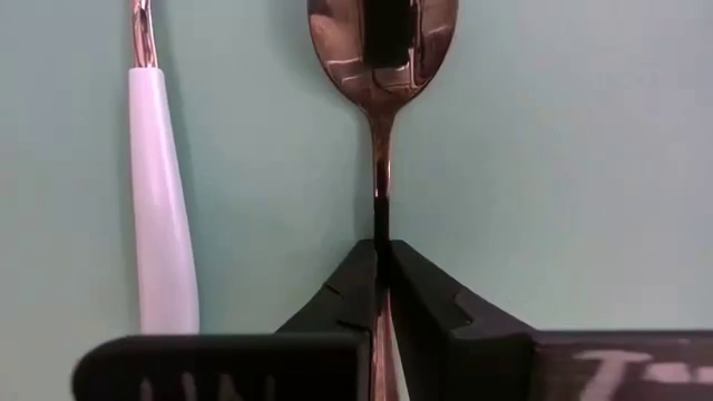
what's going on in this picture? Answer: a dark gripper is positioned around the handle of a shiny coppery spoon on a pale green surface, with a white-handled utensil lying to the left.
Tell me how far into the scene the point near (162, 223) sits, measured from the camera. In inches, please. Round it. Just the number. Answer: 4
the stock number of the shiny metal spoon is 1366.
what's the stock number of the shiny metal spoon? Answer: its stock number is 1366.
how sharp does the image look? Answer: a little soft and blurry
